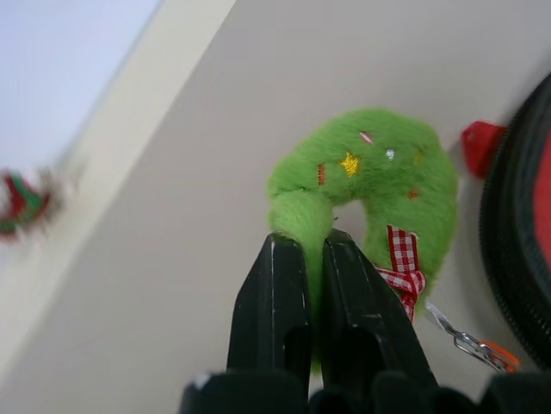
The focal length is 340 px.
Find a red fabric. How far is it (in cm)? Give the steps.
Location: (480, 138)
Edge pixels: (468, 168), (487, 123)
Size in pixels = √((487 - 468)² + (168 - 123)²) = 49 px
Real size ≈ 2.2 cm
Distance from the camera = focal length · real size / size in pixels = 340 · 2.2 / 49 = 15.3 cm
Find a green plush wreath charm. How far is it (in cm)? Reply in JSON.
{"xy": [377, 157], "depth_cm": 10.2}
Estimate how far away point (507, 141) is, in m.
0.140
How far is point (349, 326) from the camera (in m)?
0.061
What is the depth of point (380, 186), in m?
0.104
